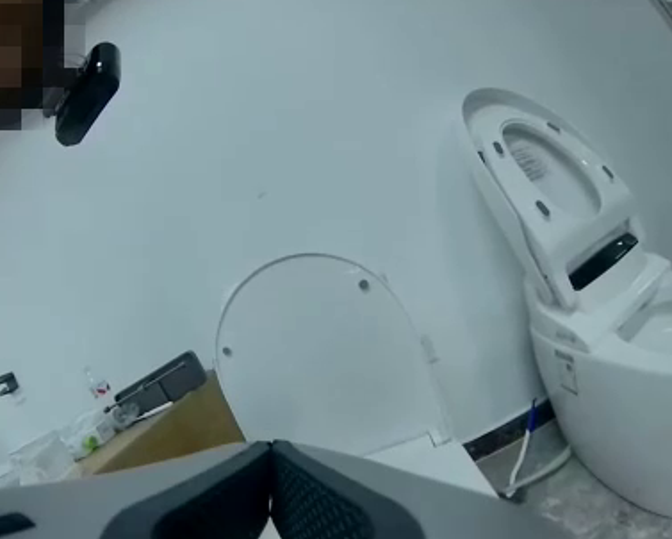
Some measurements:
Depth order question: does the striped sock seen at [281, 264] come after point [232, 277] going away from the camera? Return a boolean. I don't see the striped sock anywhere in the frame.
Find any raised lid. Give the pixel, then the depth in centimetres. [314, 350], 45.0 cm
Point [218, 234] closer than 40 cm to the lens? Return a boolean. false
